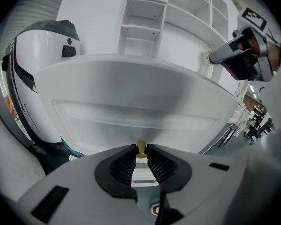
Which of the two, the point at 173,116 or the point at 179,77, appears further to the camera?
the point at 173,116

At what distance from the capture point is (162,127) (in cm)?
10.8

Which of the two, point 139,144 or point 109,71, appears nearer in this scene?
point 109,71

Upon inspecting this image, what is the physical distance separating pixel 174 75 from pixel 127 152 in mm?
111

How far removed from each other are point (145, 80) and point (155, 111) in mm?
42

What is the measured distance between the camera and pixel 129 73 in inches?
2.81

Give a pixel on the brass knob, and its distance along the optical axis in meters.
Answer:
(141, 148), 0.110 meters

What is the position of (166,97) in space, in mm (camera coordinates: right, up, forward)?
(33, 19, 87)

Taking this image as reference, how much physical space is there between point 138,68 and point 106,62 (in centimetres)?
3.6

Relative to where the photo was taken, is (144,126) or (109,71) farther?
(144,126)

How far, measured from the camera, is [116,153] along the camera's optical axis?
0.08 meters

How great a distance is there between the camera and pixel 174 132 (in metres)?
0.11

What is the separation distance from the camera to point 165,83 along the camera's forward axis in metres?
0.08

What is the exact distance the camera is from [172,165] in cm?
6.2

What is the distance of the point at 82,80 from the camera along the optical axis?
0.07 meters

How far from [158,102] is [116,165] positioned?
9.0 cm

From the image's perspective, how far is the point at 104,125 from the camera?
0.11 meters

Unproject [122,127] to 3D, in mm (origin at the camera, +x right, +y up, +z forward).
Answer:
(-28, -23, 107)
